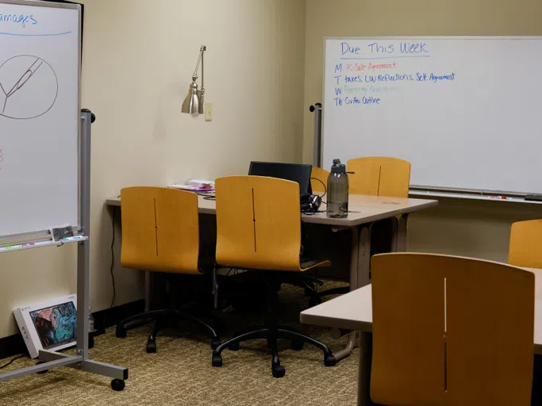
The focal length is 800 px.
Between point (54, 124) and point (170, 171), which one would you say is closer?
point (54, 124)

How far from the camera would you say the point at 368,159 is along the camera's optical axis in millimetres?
5355

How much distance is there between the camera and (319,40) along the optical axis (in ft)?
21.2

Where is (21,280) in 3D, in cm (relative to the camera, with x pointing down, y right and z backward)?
(39, -126, -401)

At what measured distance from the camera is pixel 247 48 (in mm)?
5713

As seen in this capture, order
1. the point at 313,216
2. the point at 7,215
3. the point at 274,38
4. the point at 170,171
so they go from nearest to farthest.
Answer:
the point at 7,215 → the point at 313,216 → the point at 170,171 → the point at 274,38

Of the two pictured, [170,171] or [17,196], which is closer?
[17,196]

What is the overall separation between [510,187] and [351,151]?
114 centimetres

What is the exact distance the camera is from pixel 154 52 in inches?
190

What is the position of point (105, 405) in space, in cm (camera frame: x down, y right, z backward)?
(84, -69, -331)

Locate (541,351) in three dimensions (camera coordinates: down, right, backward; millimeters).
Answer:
(334, 607, -1811)

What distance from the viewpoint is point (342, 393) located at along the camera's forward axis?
3.56 meters

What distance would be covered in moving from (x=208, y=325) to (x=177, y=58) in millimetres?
1739

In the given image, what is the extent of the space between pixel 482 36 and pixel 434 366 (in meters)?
4.18

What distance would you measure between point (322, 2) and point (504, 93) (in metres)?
1.76

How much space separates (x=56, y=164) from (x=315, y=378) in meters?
1.54

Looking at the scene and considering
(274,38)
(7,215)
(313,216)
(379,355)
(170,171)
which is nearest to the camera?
(379,355)

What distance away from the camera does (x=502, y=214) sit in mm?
5787

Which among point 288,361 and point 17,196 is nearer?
point 17,196

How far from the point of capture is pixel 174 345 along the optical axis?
423cm

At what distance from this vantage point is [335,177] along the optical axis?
4051mm

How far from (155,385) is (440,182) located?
9.29 feet

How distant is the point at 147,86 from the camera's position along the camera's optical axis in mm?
4782
